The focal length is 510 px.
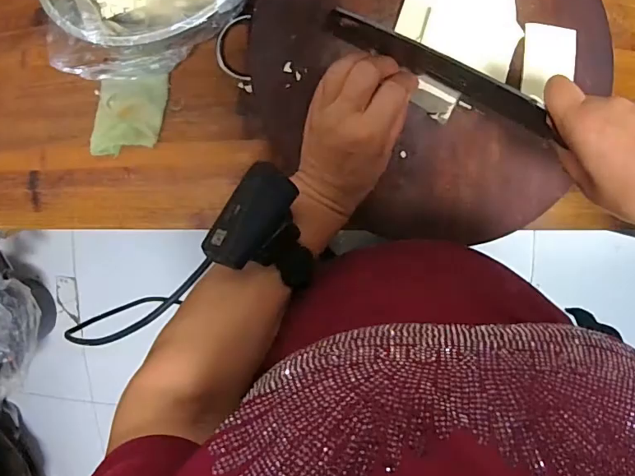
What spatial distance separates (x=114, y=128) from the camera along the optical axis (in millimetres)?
441

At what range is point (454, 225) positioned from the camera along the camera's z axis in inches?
16.80

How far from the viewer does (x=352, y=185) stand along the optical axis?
366 mm

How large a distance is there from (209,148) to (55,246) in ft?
3.39

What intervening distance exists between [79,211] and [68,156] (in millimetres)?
59

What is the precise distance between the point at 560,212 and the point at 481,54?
0.16 meters

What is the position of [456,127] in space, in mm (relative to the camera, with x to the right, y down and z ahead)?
(119, -95, 416)

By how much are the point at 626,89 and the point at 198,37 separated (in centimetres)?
43.0

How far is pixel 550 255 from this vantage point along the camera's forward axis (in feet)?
3.90

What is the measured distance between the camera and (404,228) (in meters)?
0.43

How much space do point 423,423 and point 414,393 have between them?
0.57 inches

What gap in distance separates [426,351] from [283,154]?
0.26 m

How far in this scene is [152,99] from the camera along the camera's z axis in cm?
43.7

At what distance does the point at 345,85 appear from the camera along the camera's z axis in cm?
34.0

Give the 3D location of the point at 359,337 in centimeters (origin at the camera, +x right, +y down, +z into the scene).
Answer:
(1.9, 4.5, 22.8)

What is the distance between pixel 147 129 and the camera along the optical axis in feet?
1.48

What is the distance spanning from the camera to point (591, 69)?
1.317 feet

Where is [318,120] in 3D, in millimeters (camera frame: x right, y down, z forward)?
(0, -85, 360)
